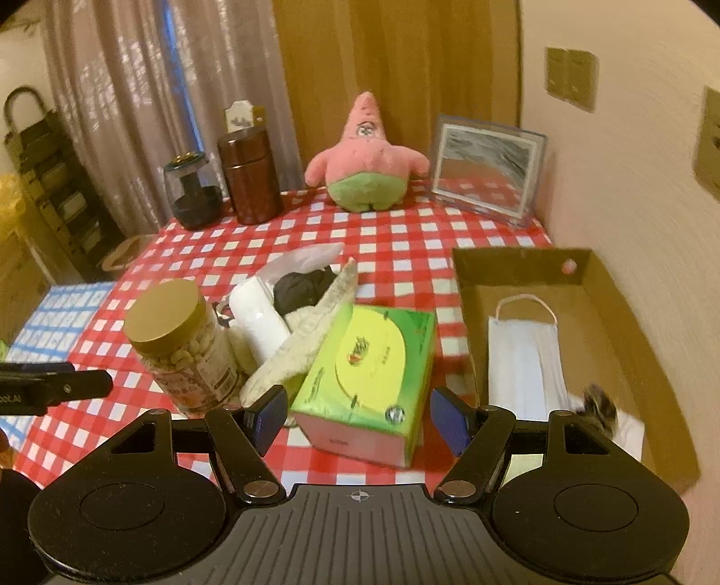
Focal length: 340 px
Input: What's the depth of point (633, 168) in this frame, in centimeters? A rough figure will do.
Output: 27 cm.
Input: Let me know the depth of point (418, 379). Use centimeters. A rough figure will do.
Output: 26 cm.
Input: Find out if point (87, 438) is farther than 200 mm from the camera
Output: Yes.
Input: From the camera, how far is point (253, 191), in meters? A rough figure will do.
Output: 0.64 m.
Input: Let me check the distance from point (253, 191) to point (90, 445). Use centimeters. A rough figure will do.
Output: 55 cm.
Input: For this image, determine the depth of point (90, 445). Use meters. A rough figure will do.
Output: 0.32 m.
